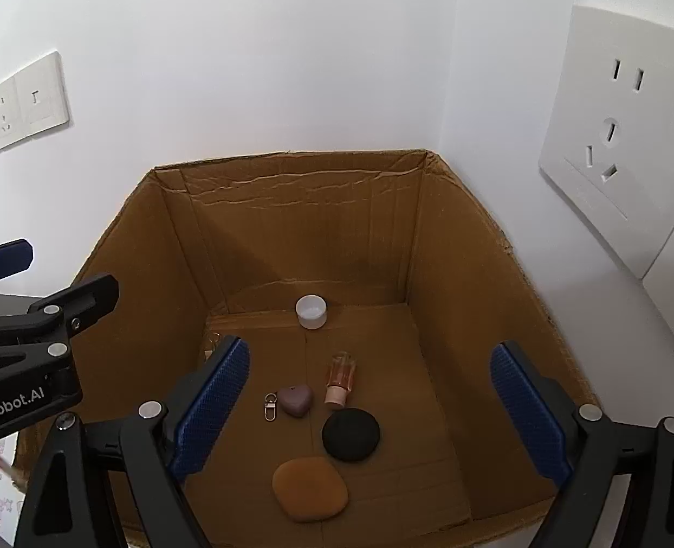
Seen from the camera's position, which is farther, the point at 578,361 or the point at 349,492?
the point at 349,492

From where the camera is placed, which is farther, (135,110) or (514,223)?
(135,110)

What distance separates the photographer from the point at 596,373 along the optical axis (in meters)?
0.111

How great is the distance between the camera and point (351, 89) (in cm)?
26.7

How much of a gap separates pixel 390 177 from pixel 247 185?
0.452 ft

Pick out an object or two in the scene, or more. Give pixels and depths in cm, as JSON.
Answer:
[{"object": "heart charm", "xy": [295, 400], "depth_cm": 31.9}, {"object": "jar", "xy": [312, 312], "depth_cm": 38.9}, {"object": "box", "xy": [312, 190], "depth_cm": 31.4}, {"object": "small amber bottle", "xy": [340, 378], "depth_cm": 33.5}]

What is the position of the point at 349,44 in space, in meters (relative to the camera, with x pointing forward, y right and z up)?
(0.238, 0.007, 0.195)

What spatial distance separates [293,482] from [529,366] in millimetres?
254

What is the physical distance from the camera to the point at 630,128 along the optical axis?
74mm

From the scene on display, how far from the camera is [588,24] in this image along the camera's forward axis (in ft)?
0.250

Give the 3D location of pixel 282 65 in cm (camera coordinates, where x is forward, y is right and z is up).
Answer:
(24.9, -5.2, 18.0)

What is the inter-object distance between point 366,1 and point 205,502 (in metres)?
0.476

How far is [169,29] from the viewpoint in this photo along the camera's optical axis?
0.212 m

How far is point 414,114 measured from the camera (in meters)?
0.284

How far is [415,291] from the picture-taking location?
0.384 metres

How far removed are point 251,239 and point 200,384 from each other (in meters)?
0.279

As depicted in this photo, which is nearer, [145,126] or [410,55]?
[410,55]

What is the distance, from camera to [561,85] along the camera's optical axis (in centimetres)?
10.8
